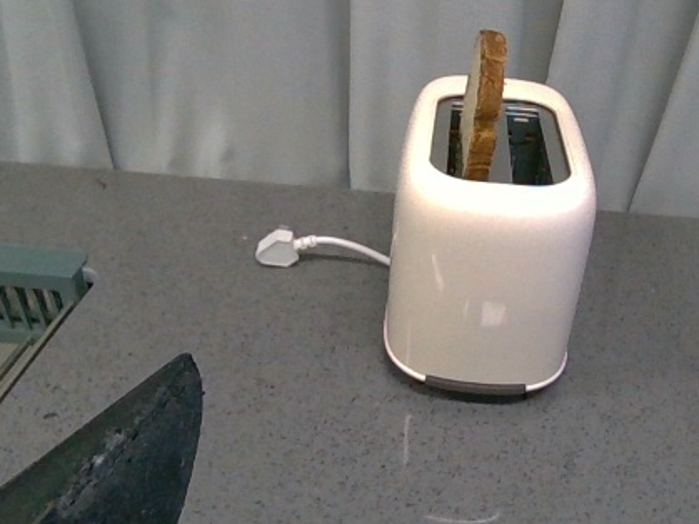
Between point (497, 519) and point (147, 443), which is further from where the shot was taken?
Options: point (147, 443) | point (497, 519)
point (497, 519)
the depth at point (99, 399)?
Options: 1171 mm | 1823 mm | 752 mm | 483 mm
483 mm
Find the real distance, not the image one, between point (339, 97) and point (522, 382).
Options: 228 mm | 375 mm
375 mm
Find the distance between point (376, 446) and the camera.
Options: 246 mm | 792 mm | 441 mm
441 mm
What's the range from the camera to point (339, 97)?
Options: 4226 mm | 1270 mm | 697 mm | 2317 mm
697 mm
What depth would a depth sensor at the camera report for point (17, 212)?
Options: 107 mm | 702 mm | 375 mm | 200 mm
702 mm
Kindly provide the distance between point (17, 212) and point (497, 519).
Options: 1133 mm | 395 mm | 561 mm | 797 mm
561 mm
How far is point (522, 382) from me, looking through this camera?
Options: 228 mm | 908 mm | 455 mm
455 mm
